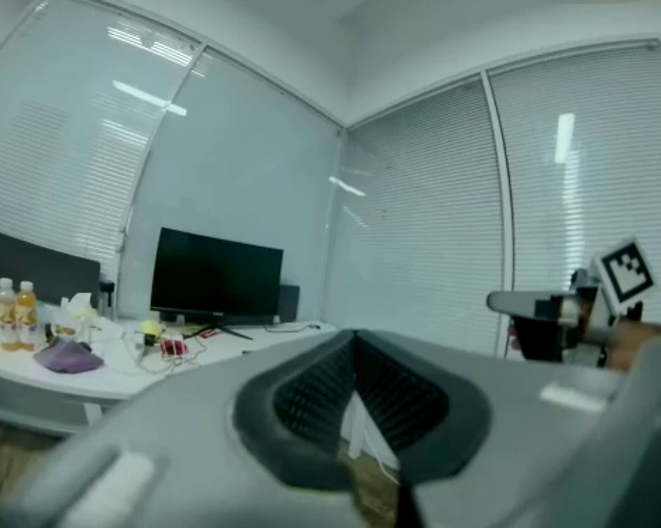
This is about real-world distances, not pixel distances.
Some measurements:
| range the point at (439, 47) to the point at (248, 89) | 146 centimeters |
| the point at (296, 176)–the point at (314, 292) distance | 94 centimeters |
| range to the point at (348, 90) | 176 centimeters |
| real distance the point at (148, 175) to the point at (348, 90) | 199 centimeters |
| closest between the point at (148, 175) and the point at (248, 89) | the point at (148, 175) |
